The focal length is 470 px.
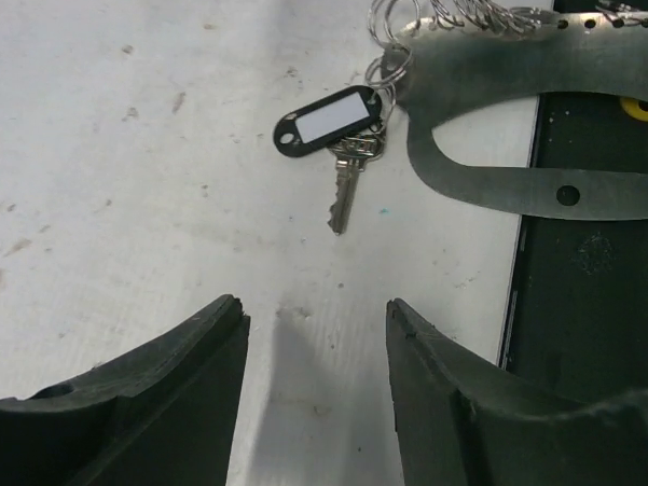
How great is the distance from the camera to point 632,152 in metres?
0.176

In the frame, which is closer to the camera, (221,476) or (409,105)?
(221,476)

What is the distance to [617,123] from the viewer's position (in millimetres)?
180

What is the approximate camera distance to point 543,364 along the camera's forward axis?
161mm

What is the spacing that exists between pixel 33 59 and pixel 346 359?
0.221 meters

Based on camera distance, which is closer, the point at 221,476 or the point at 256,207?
the point at 221,476

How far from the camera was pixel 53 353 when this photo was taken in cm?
19.4

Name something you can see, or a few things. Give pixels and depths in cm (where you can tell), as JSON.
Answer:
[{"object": "black tag", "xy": [331, 121], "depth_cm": 20.1}, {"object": "black strip", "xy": [618, 311], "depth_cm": 16.1}, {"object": "white table", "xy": [90, 150], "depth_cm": 21.9}, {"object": "keyring", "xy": [575, 58]}, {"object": "silver key", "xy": [345, 188], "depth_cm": 19.1}]

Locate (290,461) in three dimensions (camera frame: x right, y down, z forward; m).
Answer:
(-0.012, 0.079, 0.166)

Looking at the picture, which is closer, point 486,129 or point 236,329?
point 236,329

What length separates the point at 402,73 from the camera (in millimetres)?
201

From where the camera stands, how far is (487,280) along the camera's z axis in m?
0.172

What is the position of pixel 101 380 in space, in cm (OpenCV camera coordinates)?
(-3.8, 2.4, 8.0)

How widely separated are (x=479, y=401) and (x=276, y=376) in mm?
119

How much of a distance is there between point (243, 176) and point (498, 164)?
0.345 ft

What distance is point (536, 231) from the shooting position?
0.573ft

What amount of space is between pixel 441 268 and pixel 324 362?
5.7 centimetres

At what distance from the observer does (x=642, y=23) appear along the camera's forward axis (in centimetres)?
18.3
